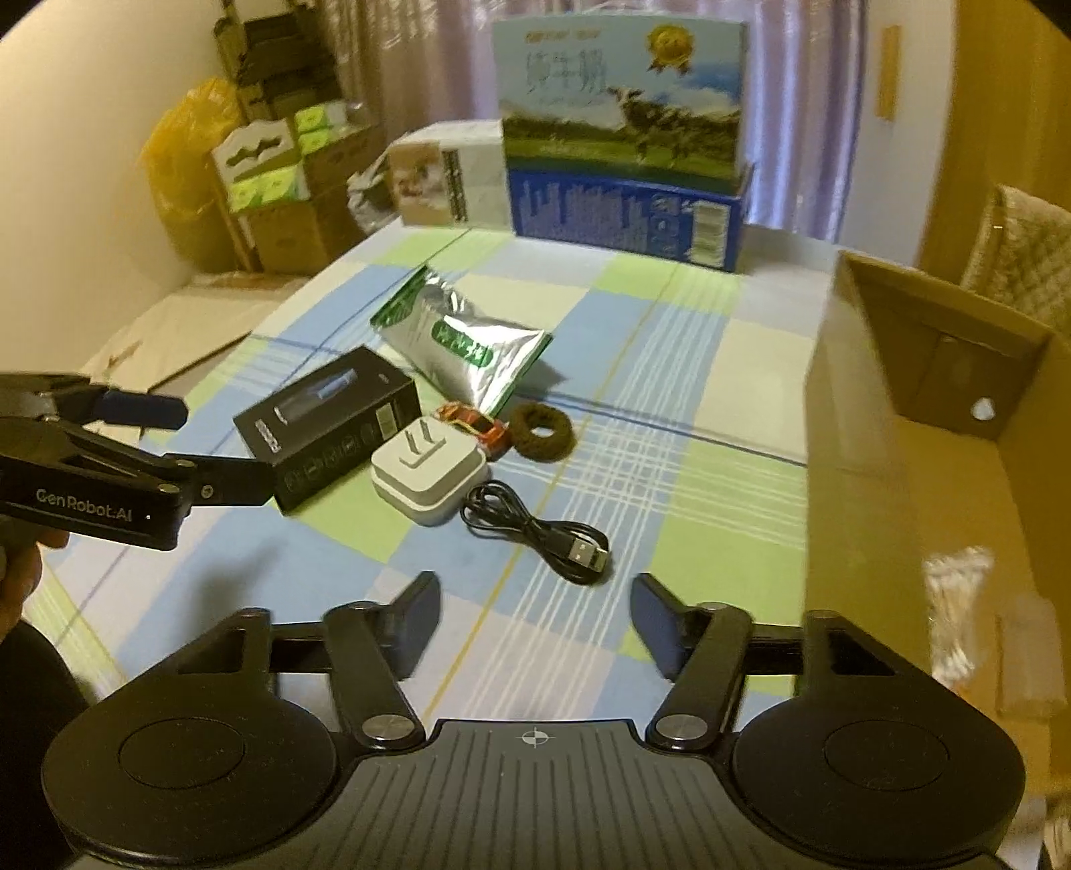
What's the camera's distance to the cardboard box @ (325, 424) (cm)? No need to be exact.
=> About 32 centimetres.
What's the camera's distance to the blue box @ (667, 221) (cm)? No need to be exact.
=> About 49 centimetres.
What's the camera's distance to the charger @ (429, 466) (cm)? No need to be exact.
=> About 31 centimetres.
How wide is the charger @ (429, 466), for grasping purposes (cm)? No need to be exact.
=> About 7 centimetres.
